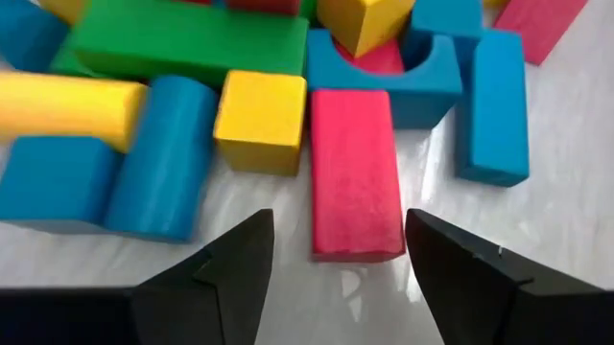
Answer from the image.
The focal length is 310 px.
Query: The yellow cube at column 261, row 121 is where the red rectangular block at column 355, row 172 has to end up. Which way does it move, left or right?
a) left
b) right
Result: a
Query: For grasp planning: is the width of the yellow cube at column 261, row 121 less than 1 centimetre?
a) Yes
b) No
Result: b
